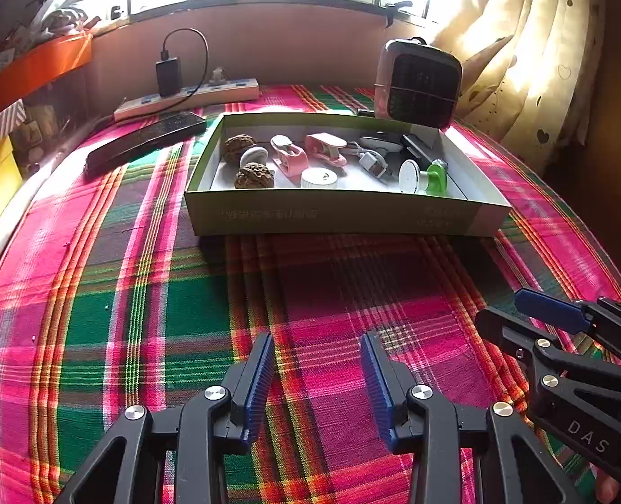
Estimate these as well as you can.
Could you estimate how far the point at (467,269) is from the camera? 17.6 cm
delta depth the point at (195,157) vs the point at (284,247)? 7.8 cm
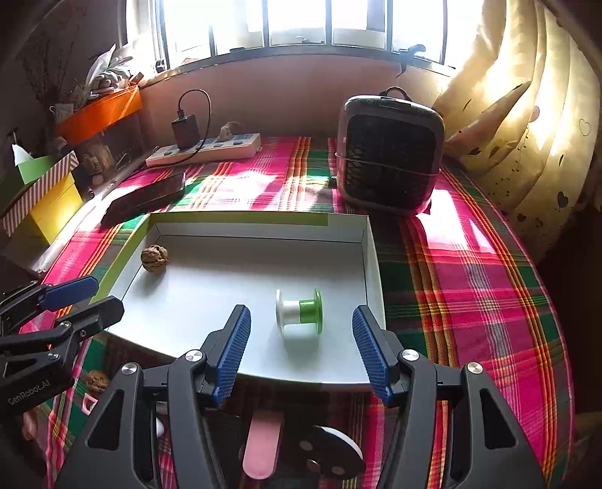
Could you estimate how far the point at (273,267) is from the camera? 21.2 cm
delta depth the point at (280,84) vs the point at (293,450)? 31.7 cm
